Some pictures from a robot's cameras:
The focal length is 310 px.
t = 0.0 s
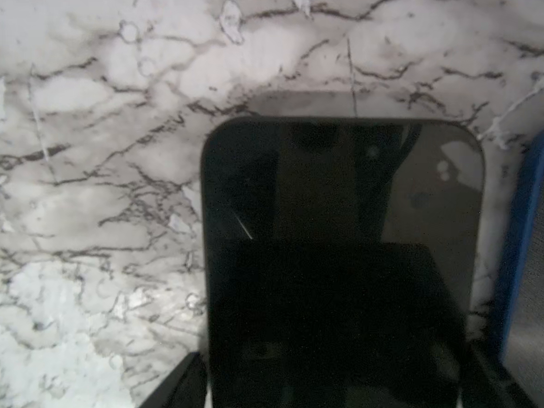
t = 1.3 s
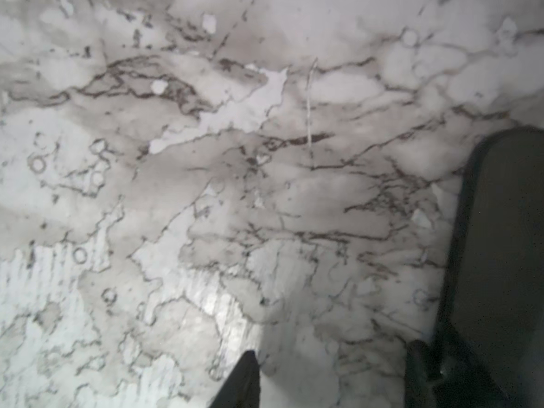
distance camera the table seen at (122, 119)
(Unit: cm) 10.4
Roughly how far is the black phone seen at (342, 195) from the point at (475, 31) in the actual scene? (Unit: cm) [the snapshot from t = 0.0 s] 5.3
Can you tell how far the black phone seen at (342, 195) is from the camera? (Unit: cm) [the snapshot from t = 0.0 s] 7.7
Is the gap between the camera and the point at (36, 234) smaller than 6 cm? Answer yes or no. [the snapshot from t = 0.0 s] No
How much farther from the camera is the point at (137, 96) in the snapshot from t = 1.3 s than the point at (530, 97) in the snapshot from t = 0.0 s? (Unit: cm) 2.8
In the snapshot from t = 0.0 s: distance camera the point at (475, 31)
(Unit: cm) 7.4
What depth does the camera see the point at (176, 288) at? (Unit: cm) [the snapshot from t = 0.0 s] 9.8
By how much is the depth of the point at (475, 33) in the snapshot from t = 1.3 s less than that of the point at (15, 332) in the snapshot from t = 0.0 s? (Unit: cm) 2.9
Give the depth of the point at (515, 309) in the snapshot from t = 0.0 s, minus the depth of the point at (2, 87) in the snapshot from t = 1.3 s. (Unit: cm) -3.5
